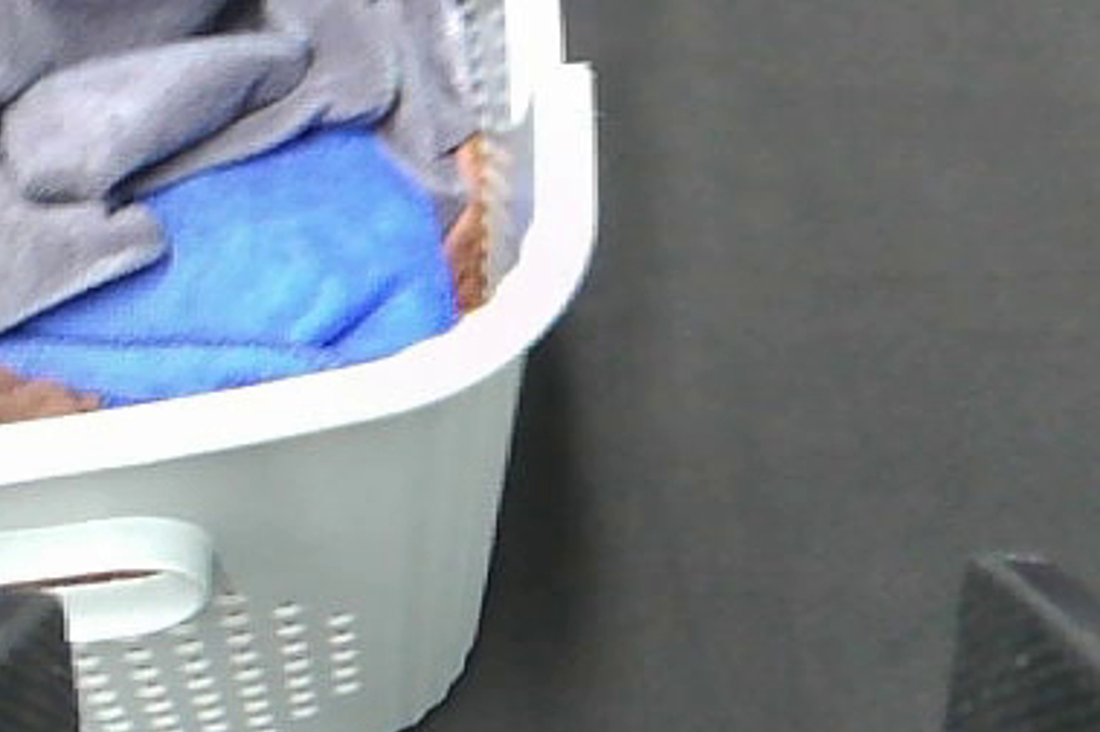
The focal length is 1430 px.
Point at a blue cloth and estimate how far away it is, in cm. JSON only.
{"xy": [303, 268], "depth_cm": 38.9}
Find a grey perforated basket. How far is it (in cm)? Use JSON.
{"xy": [303, 521], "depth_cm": 25.1}
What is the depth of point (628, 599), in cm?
40.5
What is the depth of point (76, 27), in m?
0.395
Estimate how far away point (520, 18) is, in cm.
32.3
